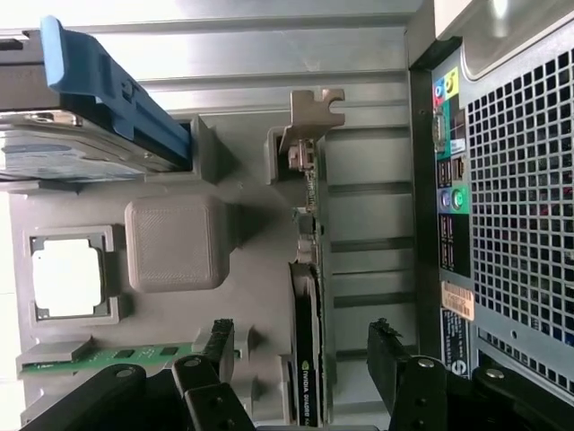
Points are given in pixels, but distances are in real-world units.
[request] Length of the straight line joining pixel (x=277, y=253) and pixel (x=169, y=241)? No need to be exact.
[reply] The distance is about 147 millimetres.
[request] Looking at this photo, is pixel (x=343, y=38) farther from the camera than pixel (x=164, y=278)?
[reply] yes
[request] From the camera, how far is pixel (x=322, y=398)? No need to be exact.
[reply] I'd say 173 millimetres.
